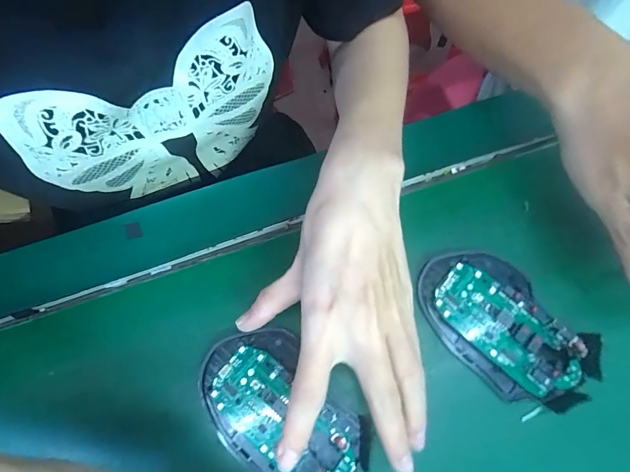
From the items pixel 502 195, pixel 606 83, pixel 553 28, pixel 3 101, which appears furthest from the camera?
pixel 502 195

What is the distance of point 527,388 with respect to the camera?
22.4cm

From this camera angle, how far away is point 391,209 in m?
0.197

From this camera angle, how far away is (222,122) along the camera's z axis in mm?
258

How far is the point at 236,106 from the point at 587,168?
9.16 inches

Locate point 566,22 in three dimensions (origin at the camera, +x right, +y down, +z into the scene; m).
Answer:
(0.166, -0.141, 0.233)

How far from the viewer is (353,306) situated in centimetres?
18.4

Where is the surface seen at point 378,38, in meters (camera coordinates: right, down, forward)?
(0.050, -0.154, 0.275)

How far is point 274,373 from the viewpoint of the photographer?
0.750 feet

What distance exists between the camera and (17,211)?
0.331 metres

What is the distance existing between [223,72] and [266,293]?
142 mm

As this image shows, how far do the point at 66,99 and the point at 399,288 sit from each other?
0.683 ft

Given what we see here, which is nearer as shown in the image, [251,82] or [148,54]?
[148,54]

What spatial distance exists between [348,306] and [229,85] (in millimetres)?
163

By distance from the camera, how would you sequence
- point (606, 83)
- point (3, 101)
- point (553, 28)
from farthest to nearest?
point (553, 28) → point (606, 83) → point (3, 101)

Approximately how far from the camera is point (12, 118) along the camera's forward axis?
0.188m

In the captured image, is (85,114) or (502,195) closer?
(85,114)

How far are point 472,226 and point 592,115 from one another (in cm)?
12.2

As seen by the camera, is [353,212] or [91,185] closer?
[353,212]

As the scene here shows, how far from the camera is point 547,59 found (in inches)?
9.09

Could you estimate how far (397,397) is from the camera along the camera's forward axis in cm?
18.8

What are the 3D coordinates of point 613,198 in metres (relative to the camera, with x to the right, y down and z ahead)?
(0.174, -0.022, 0.207)

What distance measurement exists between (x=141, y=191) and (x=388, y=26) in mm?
240
